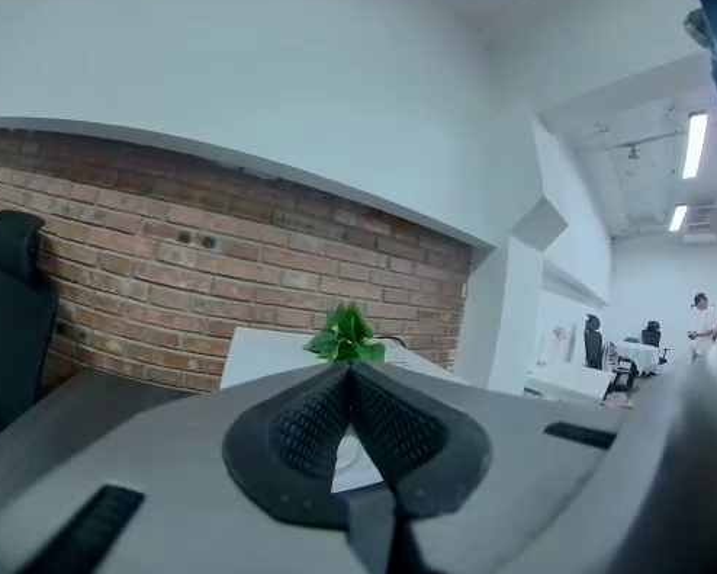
Distance of pixel (482, 250) from the lens?
a: 0.577m
b: 0.935m
b
Depth-wise, which is further back, the brick wall at (174, 268) or pixel (523, 326)?
a: pixel (523, 326)
b: the brick wall at (174, 268)
a
i need the depth for pixel (328, 393)
a: 0.052m
b: 0.094m
c: 0.170m
b
Compute the norm of the vector from the brick wall at (174, 268) to pixel (523, 326).
a: 0.971m
b: 1.373m
b
Given pixel (212, 223) and pixel (482, 378), return the one farther from the camera.
a: pixel (482, 378)
b: pixel (212, 223)
a
